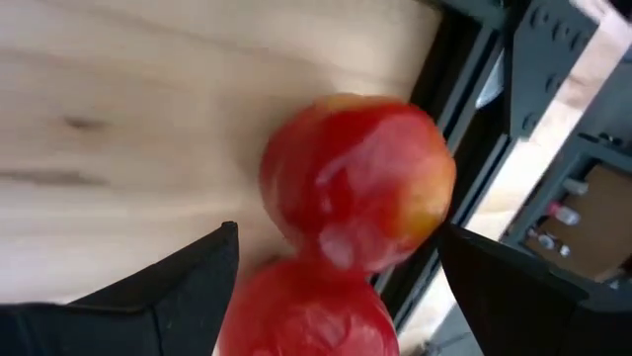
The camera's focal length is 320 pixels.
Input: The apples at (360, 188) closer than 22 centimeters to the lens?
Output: yes
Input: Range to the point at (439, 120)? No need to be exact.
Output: I'd estimate 14 centimeters.
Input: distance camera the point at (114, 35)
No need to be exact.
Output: 9 centimeters.
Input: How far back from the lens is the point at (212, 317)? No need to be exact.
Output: Roughly 8 centimeters from the viewpoint.
